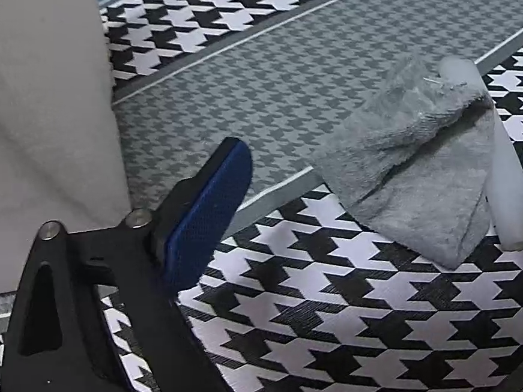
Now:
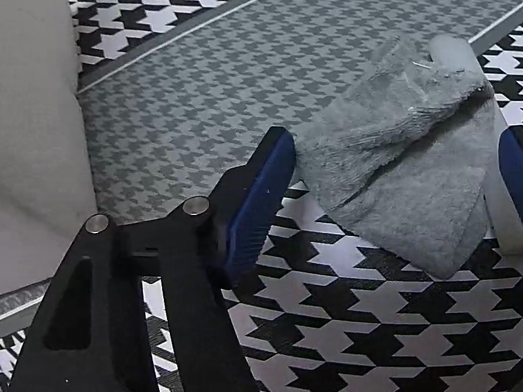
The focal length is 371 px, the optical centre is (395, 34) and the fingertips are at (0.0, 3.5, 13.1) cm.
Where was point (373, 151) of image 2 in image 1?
[388, 151]
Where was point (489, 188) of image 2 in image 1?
[491, 189]
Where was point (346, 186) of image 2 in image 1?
[365, 183]
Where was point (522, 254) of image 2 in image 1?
[521, 249]
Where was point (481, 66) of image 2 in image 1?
[485, 84]
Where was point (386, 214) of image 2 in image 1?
[399, 210]
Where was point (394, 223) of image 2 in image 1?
[406, 218]
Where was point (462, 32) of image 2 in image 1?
[469, 54]
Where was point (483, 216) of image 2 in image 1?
[486, 214]
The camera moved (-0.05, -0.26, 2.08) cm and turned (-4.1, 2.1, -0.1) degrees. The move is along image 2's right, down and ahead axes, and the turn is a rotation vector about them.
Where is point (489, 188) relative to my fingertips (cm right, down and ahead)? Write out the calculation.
Same point in image 1: (491, 189)
Lens distortion: large, but it has little effect on this depth
Without the rotation = (491, 189) rotated by (4.1, -2.1, 0.1) degrees = (474, 158)
Shift in y = 158 - 188 = -30 px
Pixels from centre = 158 - 34 = 124 px
Depth = (focal length · move down - pixels from centre · move ahead) / shift = (371 · (-0.26) - 124 · 2.08) / (-30) = (-96.46 - 257.92) / (-30) = -354.38 / (-30) = 11.8 cm
Right of the camera ≈ 3.3 cm
Down from the camera ≈ 5.4 cm
Offset = (right, down, depth) - fingertips = (3.3, 5.4, 11.8) - (0.0, 3.5, 13.1) = (3.3, 1.9, -1.3) cm
Between the fingers? maybe
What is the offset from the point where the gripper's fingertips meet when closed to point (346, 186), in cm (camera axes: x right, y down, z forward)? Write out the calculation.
Same point in image 1: (365, 183)
Lens distortion: large, but it has little effect on this depth
Without the rotation = (365, 183) rotated by (4.1, -2.1, 0.1) degrees = (352, 153)
Shift in y = 153 - 186 = -33 px
Pixels from centre = 153 - 34 = 119 px
Depth = (focal length · move down - pixels from centre · move ahead) / shift = (371 · (-0.26) - 119 · 2.08) / (-33) = (-96.46 - 247.52) / (-33) = -343.98 / (-33) = 10.4 cm
Right of the camera ≈ -1.5 cm
Down from the camera ≈ 4.6 cm
Offset = (right, down, depth) - fingertips = (-1.5, 4.6, 10.4) - (0.0, 3.5, 13.1) = (-1.5, 1.1, -2.7) cm
Between the fingers? maybe
